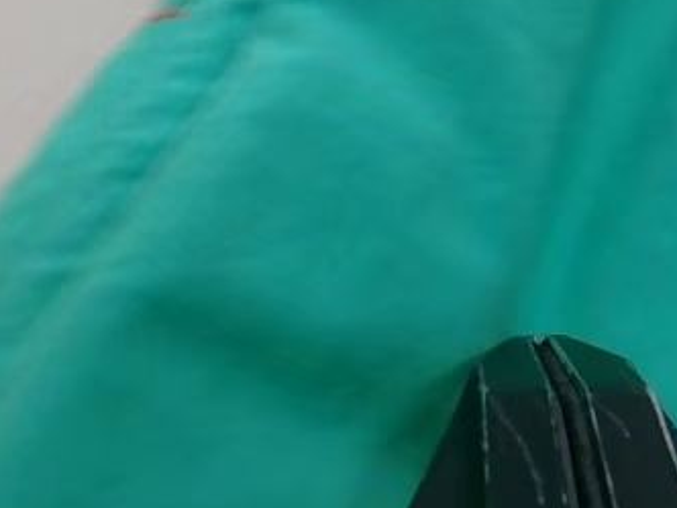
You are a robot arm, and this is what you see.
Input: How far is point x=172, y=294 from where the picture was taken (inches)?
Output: 3.1 inches.
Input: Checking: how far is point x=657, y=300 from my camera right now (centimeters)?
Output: 9.6 centimeters.
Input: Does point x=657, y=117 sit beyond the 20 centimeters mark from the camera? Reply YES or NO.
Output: NO.
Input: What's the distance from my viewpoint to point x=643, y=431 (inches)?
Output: 2.6 inches.
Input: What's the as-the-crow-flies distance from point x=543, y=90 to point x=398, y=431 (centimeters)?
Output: 4.7 centimeters.
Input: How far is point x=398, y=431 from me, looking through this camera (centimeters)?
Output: 8.4 centimeters.
